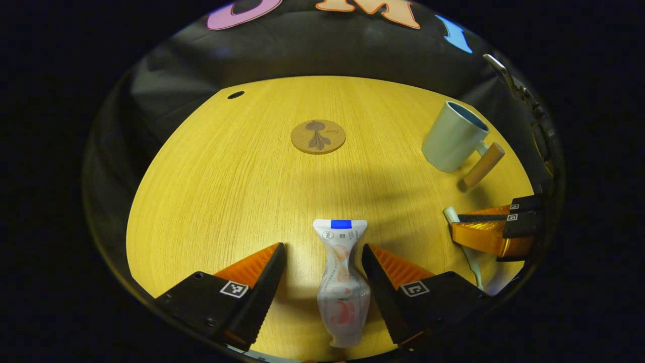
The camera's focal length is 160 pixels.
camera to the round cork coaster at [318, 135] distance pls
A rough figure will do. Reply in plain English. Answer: I'd say 23 centimetres.
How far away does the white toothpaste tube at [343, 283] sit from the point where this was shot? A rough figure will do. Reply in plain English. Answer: Close to 10 centimetres.
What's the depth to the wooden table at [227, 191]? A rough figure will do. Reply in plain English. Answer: Its depth is about 18 centimetres.
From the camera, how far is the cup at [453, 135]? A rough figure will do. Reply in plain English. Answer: About 14 centimetres.
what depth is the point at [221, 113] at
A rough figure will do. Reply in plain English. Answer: The point at [221, 113] sits about 29 centimetres away.
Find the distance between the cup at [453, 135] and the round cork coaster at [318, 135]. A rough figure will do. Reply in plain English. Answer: Around 19 centimetres, point to point.
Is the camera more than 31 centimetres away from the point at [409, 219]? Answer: No
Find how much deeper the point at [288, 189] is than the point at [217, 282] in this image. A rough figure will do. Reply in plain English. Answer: Just about 12 centimetres.
